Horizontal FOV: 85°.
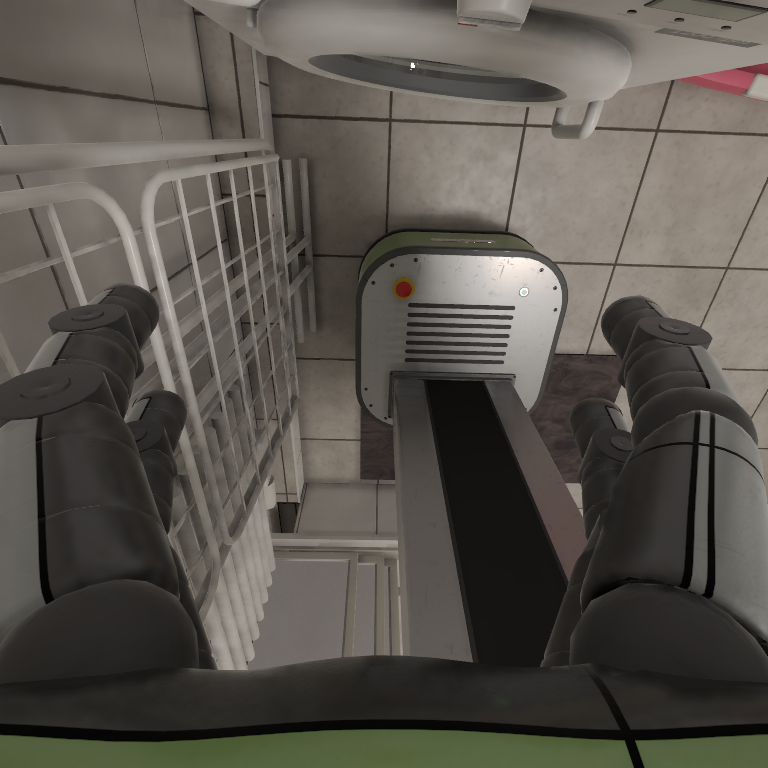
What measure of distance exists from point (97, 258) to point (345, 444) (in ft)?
3.236

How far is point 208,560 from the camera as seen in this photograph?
684mm

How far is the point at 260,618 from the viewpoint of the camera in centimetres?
100.7

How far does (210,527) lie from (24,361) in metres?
0.259

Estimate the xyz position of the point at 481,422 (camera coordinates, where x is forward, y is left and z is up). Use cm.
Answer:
(82.9, -19.3, -7.6)

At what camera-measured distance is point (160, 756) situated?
2.8 cm

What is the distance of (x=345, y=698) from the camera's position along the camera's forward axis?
0.103ft

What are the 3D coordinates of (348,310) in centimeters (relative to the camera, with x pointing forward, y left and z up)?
(116.4, 9.9, 20.4)

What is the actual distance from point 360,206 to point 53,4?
2.150 ft

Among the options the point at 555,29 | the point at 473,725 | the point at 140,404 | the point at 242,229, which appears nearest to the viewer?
the point at 473,725

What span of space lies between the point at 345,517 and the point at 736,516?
139.0cm

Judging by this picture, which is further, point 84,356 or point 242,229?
point 242,229

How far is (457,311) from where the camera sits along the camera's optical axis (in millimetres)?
903

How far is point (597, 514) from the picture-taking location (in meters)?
0.104

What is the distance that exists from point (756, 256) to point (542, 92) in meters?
0.961

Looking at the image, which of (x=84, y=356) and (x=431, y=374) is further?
(x=431, y=374)

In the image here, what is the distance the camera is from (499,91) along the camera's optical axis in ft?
1.926

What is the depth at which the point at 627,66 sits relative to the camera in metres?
0.399

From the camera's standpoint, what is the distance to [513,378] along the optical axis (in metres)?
0.982

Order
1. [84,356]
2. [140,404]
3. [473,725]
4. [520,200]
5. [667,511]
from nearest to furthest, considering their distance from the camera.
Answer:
[473,725], [667,511], [84,356], [140,404], [520,200]

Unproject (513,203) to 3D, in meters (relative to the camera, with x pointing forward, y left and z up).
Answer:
(1.025, -0.317, 0.442)

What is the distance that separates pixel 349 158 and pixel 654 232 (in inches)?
30.91

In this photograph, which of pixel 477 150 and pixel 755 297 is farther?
pixel 755 297
